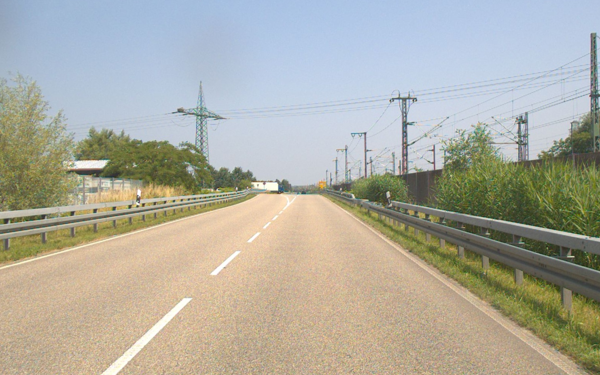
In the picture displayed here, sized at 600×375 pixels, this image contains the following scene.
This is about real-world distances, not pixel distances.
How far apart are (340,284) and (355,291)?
674mm

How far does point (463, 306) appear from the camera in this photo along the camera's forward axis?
8372mm

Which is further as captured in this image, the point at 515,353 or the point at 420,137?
the point at 420,137

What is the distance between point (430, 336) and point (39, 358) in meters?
3.74

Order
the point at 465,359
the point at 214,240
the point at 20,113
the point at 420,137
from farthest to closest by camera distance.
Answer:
the point at 420,137
the point at 20,113
the point at 214,240
the point at 465,359

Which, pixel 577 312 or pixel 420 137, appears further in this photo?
pixel 420 137

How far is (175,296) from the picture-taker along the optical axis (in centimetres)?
908

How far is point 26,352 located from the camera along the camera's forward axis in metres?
6.09

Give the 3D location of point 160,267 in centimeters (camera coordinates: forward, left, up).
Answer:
(1224, 258, -142)

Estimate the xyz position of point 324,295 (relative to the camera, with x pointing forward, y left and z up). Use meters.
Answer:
(9.23, -0.34, -1.45)

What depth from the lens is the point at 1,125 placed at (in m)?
20.2

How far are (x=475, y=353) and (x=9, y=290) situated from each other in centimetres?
675

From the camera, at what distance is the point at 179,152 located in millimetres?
45474

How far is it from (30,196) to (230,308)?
13.5 meters

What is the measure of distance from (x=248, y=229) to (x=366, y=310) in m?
14.8

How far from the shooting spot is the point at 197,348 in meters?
6.28

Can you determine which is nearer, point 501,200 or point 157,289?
point 157,289

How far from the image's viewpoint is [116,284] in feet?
33.1

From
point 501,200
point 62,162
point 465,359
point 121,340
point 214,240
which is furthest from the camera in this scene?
point 62,162

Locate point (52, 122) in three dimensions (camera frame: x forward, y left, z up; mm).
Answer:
(21413, 7984, 2007)

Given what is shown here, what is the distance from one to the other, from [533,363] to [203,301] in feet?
14.3

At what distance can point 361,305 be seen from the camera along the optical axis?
8.49m

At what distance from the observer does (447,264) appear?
12088 millimetres
